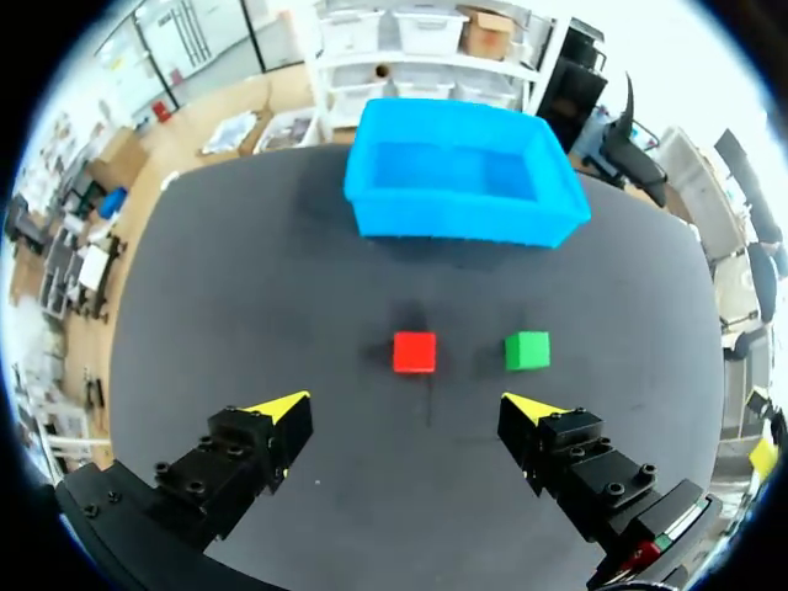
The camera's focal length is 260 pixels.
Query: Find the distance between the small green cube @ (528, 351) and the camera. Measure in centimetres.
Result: 19.7 centimetres
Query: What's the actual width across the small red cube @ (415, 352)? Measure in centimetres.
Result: 3.3 centimetres
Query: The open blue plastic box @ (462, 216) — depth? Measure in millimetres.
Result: 221 millimetres
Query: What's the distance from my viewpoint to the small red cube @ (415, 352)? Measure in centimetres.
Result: 19.6 centimetres
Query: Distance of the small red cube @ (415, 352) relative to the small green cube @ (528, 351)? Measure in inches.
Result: 3.8 inches
